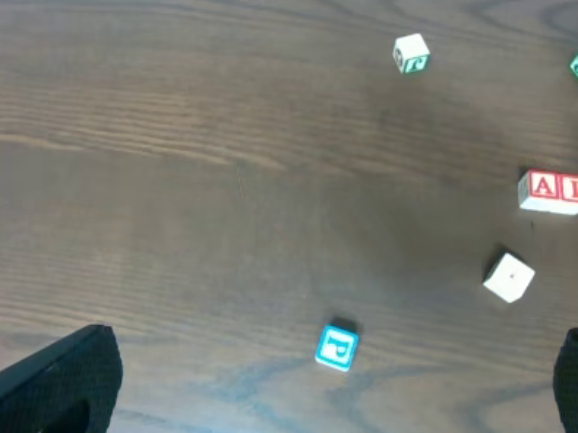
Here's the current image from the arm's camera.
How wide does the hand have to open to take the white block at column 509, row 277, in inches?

1.3 inches

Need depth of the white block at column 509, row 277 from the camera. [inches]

17.0 inches

